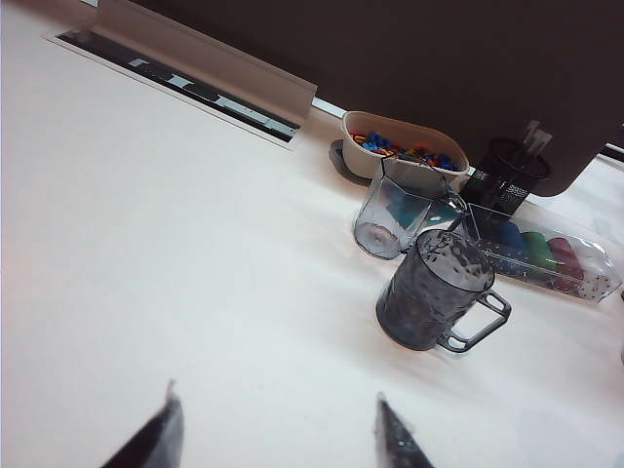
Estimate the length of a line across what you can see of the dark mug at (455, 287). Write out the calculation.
True size ≈ 11.3 cm
Opposite edges: (417, 349), (479, 251)
Size in pixels = √((479 − 417)² + (349 − 251)²) = 116 px
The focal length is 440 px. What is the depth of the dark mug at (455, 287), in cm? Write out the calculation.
Depth = focal length × true size ÷ size in pixels = 440 × 11.3 ÷ 116 = 42.9 cm
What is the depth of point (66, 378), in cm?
32.0
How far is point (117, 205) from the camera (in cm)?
45.3
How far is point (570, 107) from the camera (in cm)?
61.2
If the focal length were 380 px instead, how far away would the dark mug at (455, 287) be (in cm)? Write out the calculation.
Depth = focal length × true size ÷ size in pixels = 380 × 11.3 ÷ 116 = 37.0 cm
